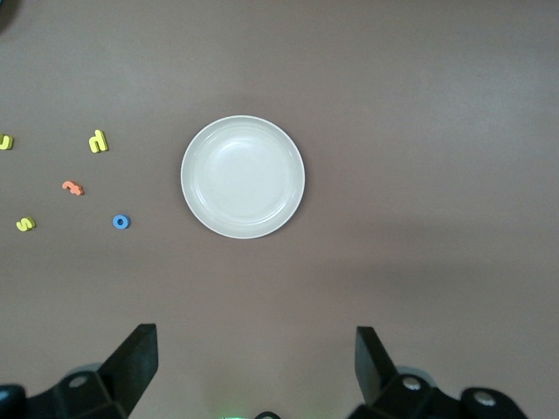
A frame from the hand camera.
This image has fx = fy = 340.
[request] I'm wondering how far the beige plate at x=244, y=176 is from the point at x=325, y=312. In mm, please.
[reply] Around 287mm.
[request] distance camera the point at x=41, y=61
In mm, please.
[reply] Around 527mm.
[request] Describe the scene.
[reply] A round white plate sits on a plain grey-brown surface. A few small yellow, orange and blue pieces, some shaped like letters, are scattered to its left. Black mechanical parts reach in from the bottom edge.
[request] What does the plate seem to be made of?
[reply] Glazed ceramic or smooth plastic
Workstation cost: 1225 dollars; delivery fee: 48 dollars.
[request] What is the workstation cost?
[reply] The workstation cost is 1225 dollars.
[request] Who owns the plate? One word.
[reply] Unknown
